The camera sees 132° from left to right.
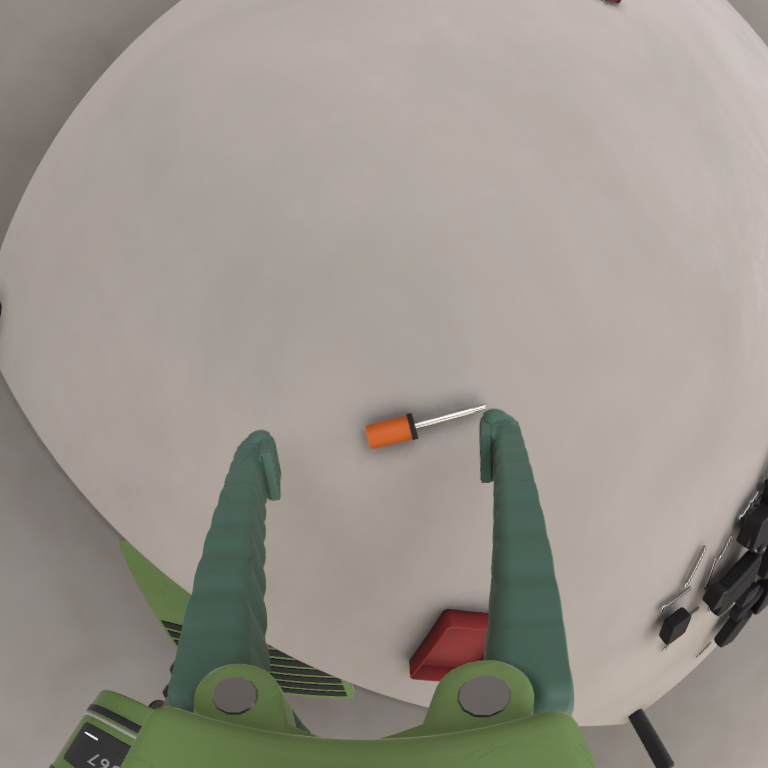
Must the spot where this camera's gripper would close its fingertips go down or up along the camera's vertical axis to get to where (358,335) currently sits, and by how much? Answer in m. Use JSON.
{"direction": "up", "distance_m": 0.087}

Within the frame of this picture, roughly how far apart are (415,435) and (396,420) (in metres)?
0.021

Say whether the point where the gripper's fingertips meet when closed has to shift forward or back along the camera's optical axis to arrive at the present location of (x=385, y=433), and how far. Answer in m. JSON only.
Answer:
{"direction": "forward", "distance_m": 0.052}

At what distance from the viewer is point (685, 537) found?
337mm

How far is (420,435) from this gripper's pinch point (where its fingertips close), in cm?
8.4

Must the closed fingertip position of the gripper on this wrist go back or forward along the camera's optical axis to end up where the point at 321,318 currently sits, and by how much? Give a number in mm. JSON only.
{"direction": "forward", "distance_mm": 58}

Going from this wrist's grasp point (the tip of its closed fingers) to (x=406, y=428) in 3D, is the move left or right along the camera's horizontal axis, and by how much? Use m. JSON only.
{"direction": "right", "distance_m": 0.023}

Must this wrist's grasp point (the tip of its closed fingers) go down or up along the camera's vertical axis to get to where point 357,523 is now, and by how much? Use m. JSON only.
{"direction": "down", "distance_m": 0.098}

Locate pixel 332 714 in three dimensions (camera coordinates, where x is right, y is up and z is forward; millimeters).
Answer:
(-247, -1588, 1025)

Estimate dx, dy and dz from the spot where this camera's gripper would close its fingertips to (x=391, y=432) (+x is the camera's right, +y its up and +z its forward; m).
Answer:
(0.011, 0.004, 0.051)

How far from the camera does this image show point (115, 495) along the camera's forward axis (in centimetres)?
31.9

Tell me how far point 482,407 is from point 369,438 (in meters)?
0.103

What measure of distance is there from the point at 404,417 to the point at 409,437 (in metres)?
0.018

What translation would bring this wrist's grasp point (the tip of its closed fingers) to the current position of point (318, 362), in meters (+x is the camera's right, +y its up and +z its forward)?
(-0.054, 0.064, 0.064)

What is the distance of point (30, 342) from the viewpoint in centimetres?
28.6

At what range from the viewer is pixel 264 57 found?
23.7 cm

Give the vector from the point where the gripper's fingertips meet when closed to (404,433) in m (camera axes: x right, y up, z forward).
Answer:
(0.022, 0.003, 0.051)

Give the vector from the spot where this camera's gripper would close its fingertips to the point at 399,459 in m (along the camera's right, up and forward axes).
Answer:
(0.019, -0.026, 0.079)

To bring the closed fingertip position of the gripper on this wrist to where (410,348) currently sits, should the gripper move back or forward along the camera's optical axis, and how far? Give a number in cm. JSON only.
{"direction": "forward", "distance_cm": 6.3}

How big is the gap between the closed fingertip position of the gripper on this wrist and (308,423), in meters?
0.099
